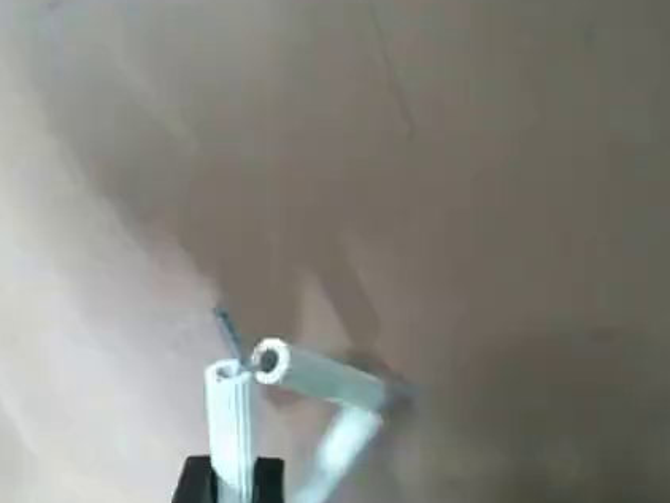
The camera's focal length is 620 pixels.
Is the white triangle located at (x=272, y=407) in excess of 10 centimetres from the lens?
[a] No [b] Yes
[b] Yes
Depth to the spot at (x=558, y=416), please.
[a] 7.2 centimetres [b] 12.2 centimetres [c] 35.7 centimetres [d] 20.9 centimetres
[d] 20.9 centimetres
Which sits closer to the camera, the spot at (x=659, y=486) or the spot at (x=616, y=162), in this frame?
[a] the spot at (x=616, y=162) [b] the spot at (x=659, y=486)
[a] the spot at (x=616, y=162)
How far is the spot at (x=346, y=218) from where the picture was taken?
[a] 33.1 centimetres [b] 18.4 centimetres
[b] 18.4 centimetres
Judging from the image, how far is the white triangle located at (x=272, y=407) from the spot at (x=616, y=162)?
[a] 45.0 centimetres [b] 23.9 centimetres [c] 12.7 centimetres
[c] 12.7 centimetres
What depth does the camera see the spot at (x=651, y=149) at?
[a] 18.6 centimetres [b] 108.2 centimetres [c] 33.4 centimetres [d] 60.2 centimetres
[a] 18.6 centimetres
